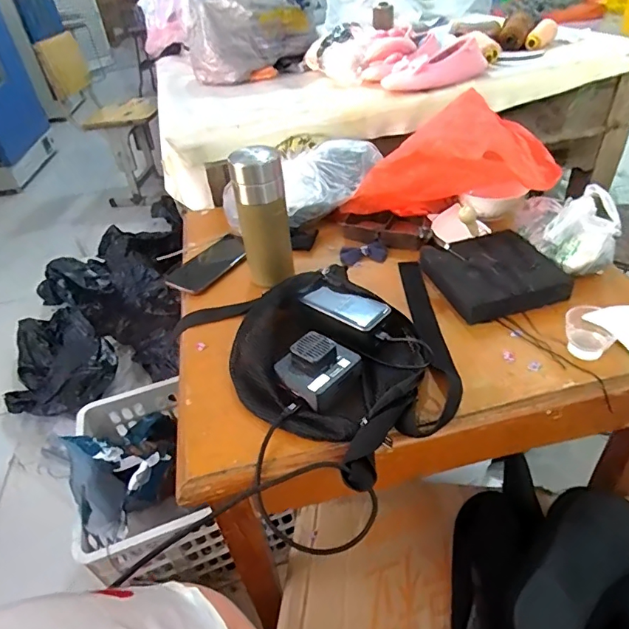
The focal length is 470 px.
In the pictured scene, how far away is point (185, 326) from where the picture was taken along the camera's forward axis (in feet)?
2.174

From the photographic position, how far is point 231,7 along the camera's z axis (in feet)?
3.251

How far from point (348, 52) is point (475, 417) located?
33.36 inches

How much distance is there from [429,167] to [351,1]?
1032 mm

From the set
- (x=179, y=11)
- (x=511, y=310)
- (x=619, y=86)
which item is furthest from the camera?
(x=179, y=11)

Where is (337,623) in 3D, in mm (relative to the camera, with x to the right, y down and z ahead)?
(29, 396, 602)

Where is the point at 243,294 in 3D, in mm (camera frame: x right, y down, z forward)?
(-106, -30, 699)

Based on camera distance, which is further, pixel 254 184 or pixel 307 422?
pixel 254 184

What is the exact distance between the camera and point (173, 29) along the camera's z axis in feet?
4.568

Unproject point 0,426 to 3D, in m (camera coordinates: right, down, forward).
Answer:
(-0.870, 0.310, 1.301)

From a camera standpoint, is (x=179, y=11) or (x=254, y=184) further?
(x=179, y=11)

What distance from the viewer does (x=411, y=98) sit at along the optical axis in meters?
0.919

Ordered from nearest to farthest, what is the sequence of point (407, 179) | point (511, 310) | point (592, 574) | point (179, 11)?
point (592, 574) → point (511, 310) → point (407, 179) → point (179, 11)

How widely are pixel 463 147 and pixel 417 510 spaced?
0.539 meters

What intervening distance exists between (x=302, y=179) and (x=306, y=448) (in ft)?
1.650

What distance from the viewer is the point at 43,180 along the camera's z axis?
2.472 meters

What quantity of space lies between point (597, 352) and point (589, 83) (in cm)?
75.4

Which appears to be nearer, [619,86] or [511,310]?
[511,310]

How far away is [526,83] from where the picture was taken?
950 mm

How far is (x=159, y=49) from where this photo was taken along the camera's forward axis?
4.637 ft

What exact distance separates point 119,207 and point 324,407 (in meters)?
1.940

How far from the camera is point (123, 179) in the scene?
2.026 metres

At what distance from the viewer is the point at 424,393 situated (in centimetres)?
52.0
